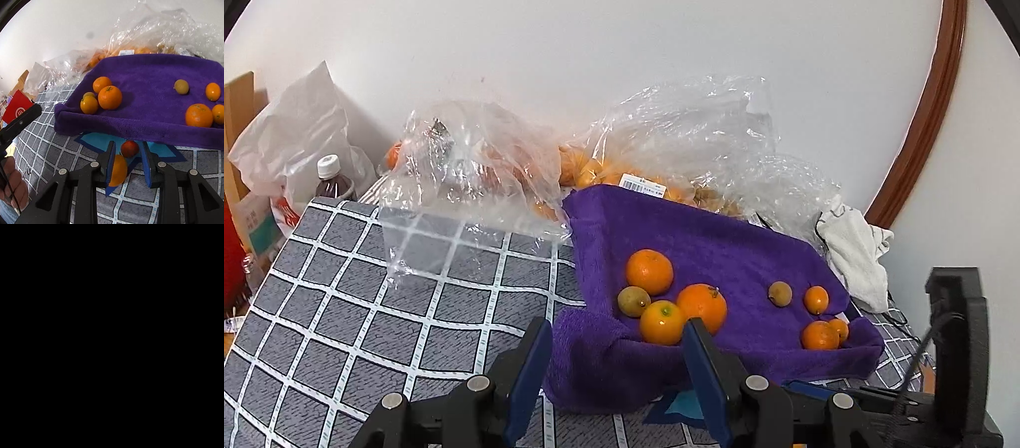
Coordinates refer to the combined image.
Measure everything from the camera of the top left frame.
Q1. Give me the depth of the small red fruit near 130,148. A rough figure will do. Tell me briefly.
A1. Roughly 0.12 meters from the viewpoint.

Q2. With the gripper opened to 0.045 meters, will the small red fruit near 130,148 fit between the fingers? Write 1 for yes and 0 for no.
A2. 1

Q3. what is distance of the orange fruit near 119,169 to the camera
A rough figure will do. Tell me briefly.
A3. 0.11 meters or so.

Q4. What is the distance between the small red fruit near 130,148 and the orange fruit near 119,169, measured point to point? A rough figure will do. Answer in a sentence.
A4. They're about 0.03 meters apart.

